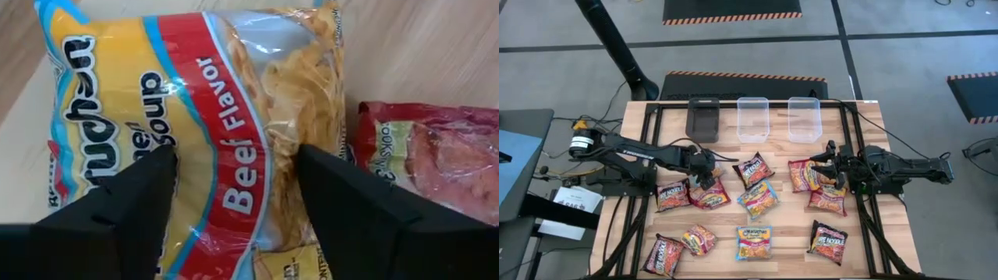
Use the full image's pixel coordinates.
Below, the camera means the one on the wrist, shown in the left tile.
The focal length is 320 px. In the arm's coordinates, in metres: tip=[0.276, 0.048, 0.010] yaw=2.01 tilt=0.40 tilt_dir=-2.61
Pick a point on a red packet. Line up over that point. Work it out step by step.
Red packet: pixel (440, 161)
Where the gripper would land: (233, 160)
Error right in the picture ≈ 0.073 m
Error up in the picture ≈ -0.001 m
Picture right, in the arm's axes = (cos(yaw), sin(yaw)) = (cos(2.01), sin(2.01)) = (-0.425, 0.905)
Picture up, in the arm's axes = (-sin(yaw), cos(yaw)) = (-0.905, -0.425)
Move = error right · picture right + error up · picture up = 0.073 · (-0.425, 0.905) + (-0.001) · (-0.905, -0.425) = (-0.030, 0.066) m
Goal = tip + move = (0.276, 0.048) + (-0.030, 0.066) = (0.246, 0.114) m
Length of the move = √((-0.030)² + 0.066²) = 0.072 m
Already lined up (within 0.02 m)? 0.072 ≥ 0.02, so no
